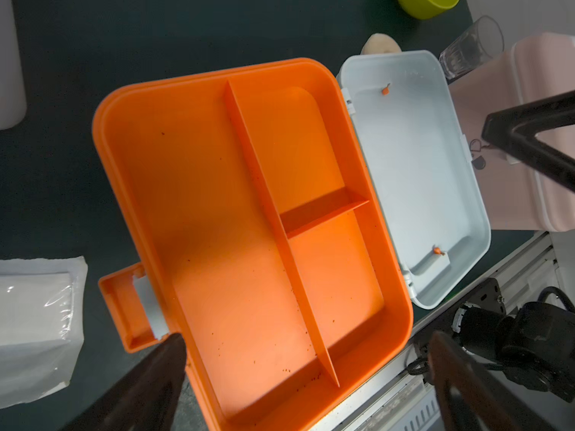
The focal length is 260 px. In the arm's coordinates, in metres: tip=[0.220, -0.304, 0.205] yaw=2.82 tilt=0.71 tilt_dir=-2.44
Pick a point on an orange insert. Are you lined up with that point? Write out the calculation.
Orange insert: at (231, 155)
Going straight down, the gripper lands at: (256, 303)
Error right in the picture ~ -0.019 m
Error up in the picture ~ 0.093 m
Picture right, in the arm's axes = (cos(yaw), sin(yaw)) = (cos(2.82), sin(2.82)) = (-0.949, 0.316)
Picture up, in the arm's axes = (-sin(yaw), cos(yaw)) = (-0.316, -0.949)
Move = error right * picture right + error up * picture up = -0.019 * (-0.949, 0.316) + 0.093 * (-0.316, -0.949) = (-0.011, -0.094) m
New position = tip + move = (0.220, -0.304) + (-0.011, -0.094) = (0.209, -0.398) m
Length of the move = sqrt((-0.011)**2 + (-0.094)**2) = 0.095 m
Lined up (within 0.02 m)? 0.095 >= 0.02, so no
